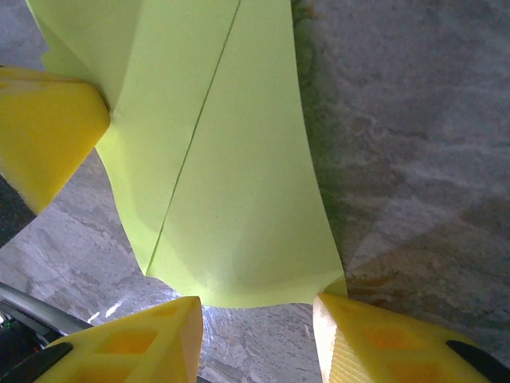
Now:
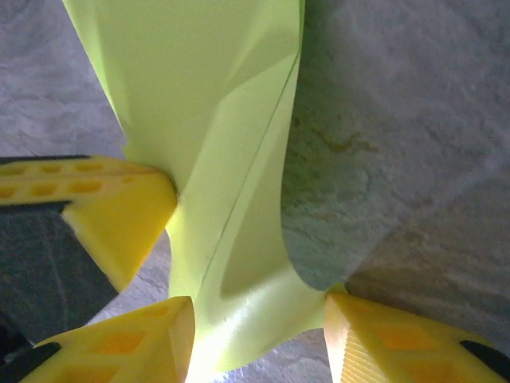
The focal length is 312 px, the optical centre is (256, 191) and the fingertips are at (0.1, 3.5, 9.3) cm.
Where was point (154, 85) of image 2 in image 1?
out of view
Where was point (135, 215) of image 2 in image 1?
[53, 125]
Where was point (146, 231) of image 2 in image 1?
[69, 147]
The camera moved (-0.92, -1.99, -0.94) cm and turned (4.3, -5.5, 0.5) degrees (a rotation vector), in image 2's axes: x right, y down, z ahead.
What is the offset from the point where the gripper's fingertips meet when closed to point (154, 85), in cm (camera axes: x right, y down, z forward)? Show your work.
Same point in image 1: out of view, so can't triangulate
Estimated depth ≈ 10.5 cm
Right of the camera = (x - centre x) * depth / focal length = (154 - 256) * 10.5 / 312 = -3.4 cm
Down from the camera = (y - centre y) * depth / focal length = (85 - 191) * 10.5 / 312 = -3.6 cm
From the fingertips = (right, down, depth) - fingertips = (-3.4, -3.6, 10.5) - (0.1, 3.5, 9.3) = (-3.5, -7.1, 1.2) cm
Between the fingers? no
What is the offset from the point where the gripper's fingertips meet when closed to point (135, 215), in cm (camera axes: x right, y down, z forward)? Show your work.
Same point in image 1: (53, 125)
Lens distortion: small
Without the rotation = (53, 125) rotated by (-4.3, 5.5, -0.5) degrees = (95, 154)
Shift in y = 154 - 215 = -61 px
Pixels from centre = 154 - 191 = -37 px
Depth = (focal length * move down - pixels from centre * move ahead) / shift = (312 * (-1.99) - (-37) * (-0.94)) / (-61) = (-620.88 - 34.78) / (-61) = -655.66 / (-61) = 10.7 cm
Right of the camera = (x - centre x) * depth / focal length = (135 - 256) * 10.7 / 312 = -4.1 cm
Down from the camera = (y - centre y) * depth / focal length = (215 - 191) * 10.7 / 312 = 0.8 cm
From the fingertips = (right, down, depth) - fingertips = (-4.1, 0.8, 10.7) - (0.1, 3.5, 9.3) = (-4.2, -2.7, 1.4) cm
Between the fingers? no
